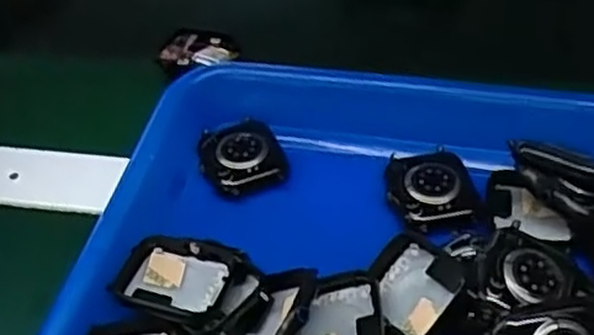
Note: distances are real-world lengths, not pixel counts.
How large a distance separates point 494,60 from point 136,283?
1003 mm

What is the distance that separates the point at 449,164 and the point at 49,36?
1144 millimetres

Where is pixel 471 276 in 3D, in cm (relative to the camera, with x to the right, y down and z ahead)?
(6.3, 3.9, 27.3)

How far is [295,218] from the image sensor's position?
1.135 ft

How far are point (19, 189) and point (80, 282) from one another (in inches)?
5.15

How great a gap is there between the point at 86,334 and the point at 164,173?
3.46 inches

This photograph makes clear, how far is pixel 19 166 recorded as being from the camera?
1.317ft

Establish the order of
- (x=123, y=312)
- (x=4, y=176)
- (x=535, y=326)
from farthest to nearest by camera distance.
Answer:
(x=4, y=176), (x=123, y=312), (x=535, y=326)

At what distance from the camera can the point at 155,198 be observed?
328 millimetres

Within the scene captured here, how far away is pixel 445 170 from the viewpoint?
0.336 m

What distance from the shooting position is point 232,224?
33.8cm

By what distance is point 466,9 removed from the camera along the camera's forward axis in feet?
3.889

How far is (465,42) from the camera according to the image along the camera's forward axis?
3.937ft

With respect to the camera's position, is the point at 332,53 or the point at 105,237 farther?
the point at 332,53

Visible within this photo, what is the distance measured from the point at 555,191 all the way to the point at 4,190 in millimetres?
272

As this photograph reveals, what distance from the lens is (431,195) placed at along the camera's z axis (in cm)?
32.7

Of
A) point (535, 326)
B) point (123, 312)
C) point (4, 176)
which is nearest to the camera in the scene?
point (535, 326)

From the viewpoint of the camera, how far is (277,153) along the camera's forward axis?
13.86 inches

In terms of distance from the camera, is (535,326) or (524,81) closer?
(535,326)

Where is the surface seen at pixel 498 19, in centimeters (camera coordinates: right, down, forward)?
(31.1, -22.9, 117.6)

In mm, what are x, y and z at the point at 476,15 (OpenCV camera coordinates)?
(278, -236, 1183)

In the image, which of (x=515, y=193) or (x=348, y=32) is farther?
(x=348, y=32)

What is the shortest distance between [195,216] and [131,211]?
0.101 ft
